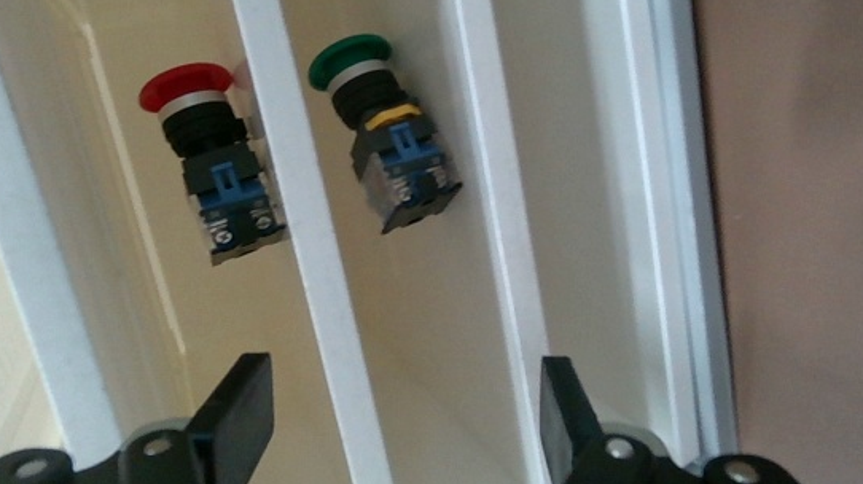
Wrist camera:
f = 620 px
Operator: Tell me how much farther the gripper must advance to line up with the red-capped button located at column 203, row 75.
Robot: 10.3cm
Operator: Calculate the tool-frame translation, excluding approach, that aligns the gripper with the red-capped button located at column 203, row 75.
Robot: left: 9.1cm / up: 9.3cm
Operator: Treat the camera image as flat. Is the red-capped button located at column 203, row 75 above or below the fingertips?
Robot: above
